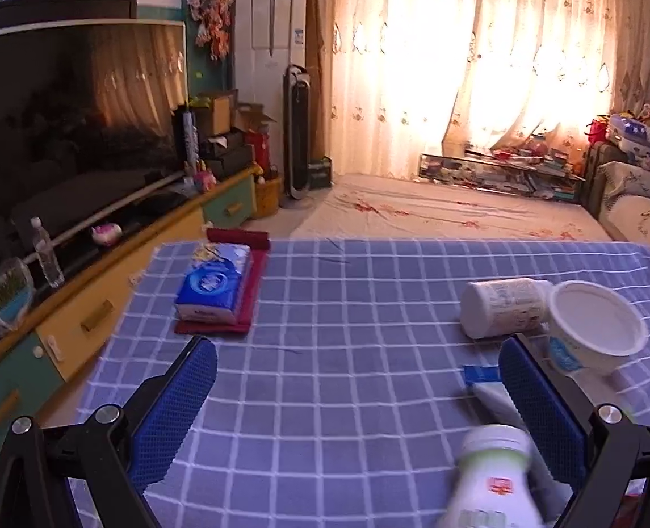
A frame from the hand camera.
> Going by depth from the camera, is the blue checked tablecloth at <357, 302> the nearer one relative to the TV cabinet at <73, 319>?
Yep.
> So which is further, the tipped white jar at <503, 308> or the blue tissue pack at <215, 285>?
The blue tissue pack.
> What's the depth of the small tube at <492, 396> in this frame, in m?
0.196 m.
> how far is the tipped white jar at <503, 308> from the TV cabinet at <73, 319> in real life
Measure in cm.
123.4 cm.
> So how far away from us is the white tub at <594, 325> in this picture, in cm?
22.6 cm.
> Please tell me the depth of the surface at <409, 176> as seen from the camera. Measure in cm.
261.6 cm.
